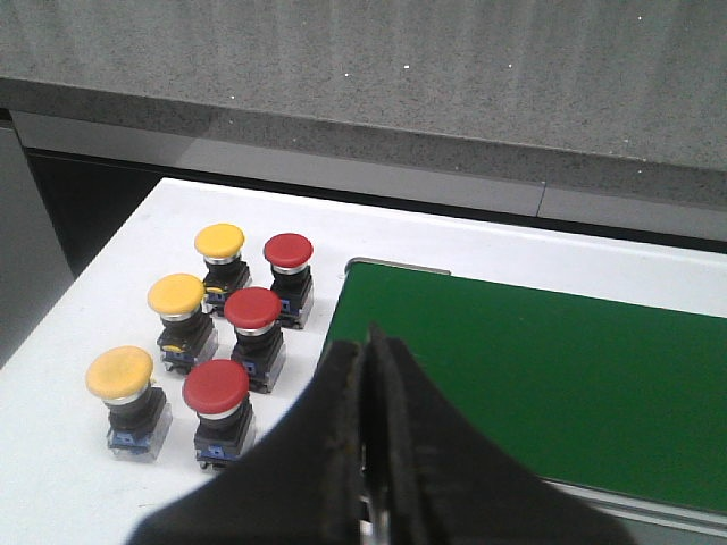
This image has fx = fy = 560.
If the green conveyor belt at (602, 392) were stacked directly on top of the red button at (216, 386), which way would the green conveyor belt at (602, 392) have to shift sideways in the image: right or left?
left

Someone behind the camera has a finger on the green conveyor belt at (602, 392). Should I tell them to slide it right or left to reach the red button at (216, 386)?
left

